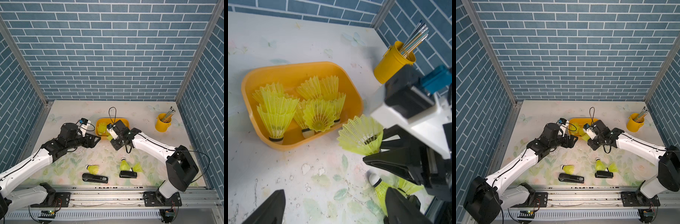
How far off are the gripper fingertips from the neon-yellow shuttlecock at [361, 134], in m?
0.111 m

